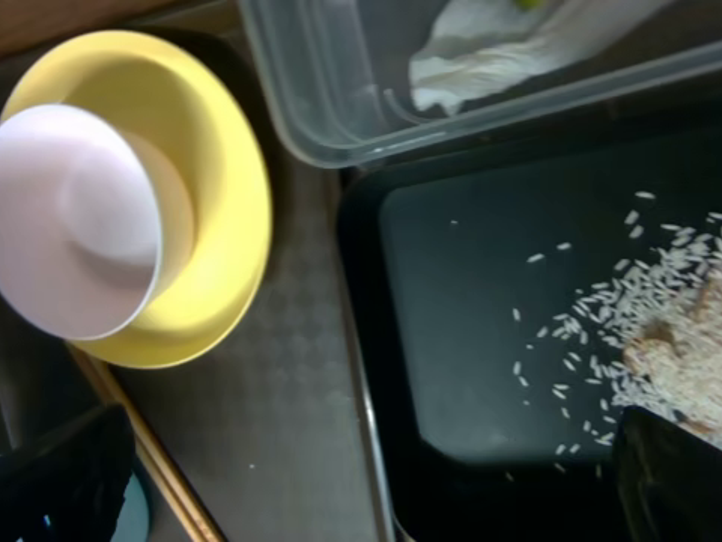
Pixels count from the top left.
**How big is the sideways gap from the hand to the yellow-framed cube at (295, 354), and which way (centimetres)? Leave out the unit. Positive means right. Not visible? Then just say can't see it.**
can't see it

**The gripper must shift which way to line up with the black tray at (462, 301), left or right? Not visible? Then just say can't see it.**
right

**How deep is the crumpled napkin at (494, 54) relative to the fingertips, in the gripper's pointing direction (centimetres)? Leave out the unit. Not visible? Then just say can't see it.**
15.3

